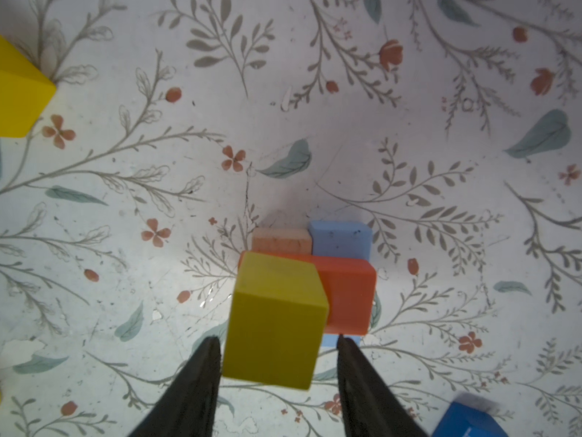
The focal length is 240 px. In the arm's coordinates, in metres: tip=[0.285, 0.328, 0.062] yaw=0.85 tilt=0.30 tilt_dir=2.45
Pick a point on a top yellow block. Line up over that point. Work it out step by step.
Top yellow block: at (276, 314)
Going straight down, the gripper lands at: (276, 352)
Offset right in the image ≈ 0.000 m
Offset up in the image ≈ 0.025 m
Image right, in the arm's axes = (cos(yaw), sin(yaw)) = (cos(0.85), sin(0.85)) = (0.660, 0.751)
Image up, in the arm's axes = (-sin(yaw), cos(yaw)) = (-0.751, 0.660)
Move = offset right * image right + offset up * image up = 0.000 * (0.660, 0.751) + 0.025 * (-0.751, 0.660) = (-0.019, 0.017) m
Goal = tip + move = (0.285, 0.328) + (-0.019, 0.017) = (0.266, 0.345) m
Distance to move = sqrt((-0.019)^2 + 0.017^2) = 0.025 m
Lined up before the move (within 0.02 m)? 0.025 >= 0.02, so no
